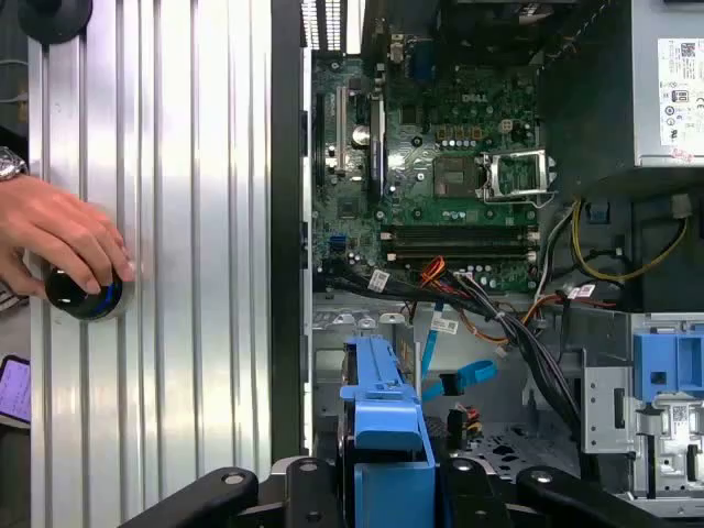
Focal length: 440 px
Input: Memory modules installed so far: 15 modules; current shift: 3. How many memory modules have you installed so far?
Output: 15 modules
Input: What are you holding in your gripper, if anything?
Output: I don't appear to be holding anything.
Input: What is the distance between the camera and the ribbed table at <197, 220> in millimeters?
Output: 463
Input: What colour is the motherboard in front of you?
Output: The motherboard is green.
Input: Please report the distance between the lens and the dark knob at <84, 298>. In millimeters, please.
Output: 409
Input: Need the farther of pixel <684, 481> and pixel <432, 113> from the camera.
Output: pixel <432, 113>
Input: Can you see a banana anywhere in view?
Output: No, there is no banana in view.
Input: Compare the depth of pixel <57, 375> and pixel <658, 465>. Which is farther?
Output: pixel <57, 375>
